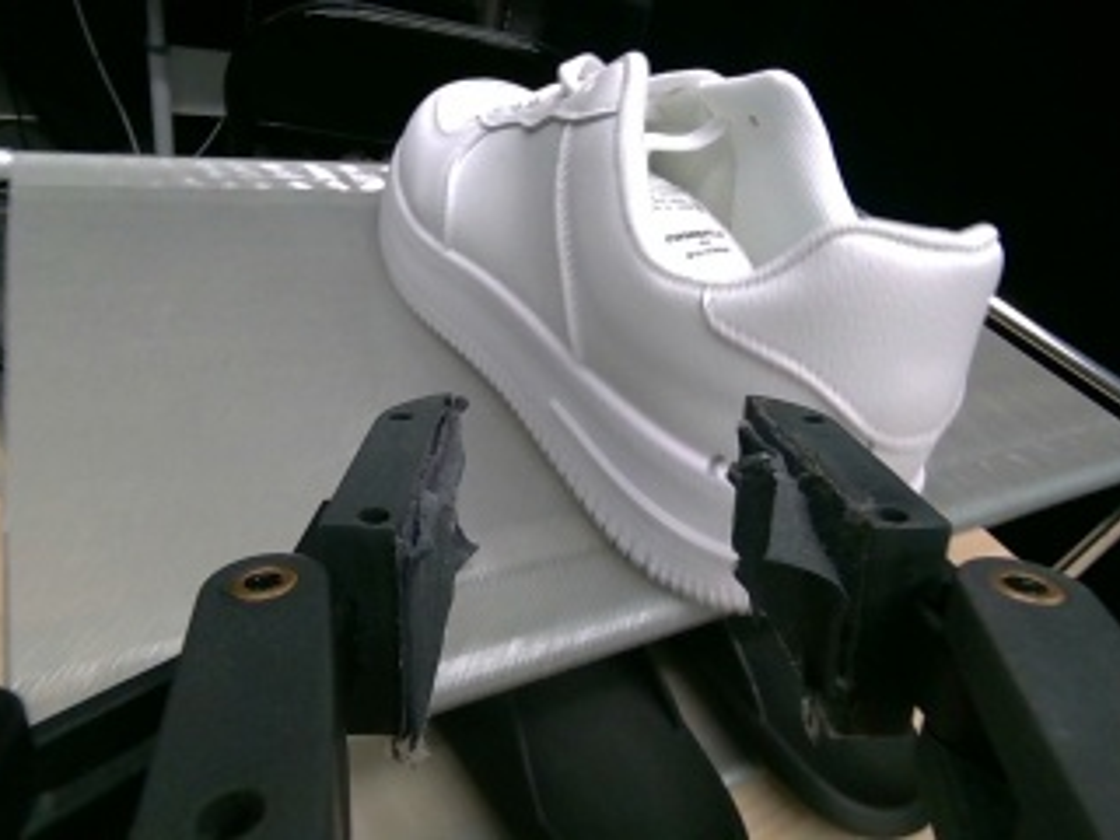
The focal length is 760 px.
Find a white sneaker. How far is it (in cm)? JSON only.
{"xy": [635, 253], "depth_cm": 19.9}
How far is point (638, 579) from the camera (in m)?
0.194
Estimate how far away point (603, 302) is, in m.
0.209
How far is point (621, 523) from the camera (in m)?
0.202
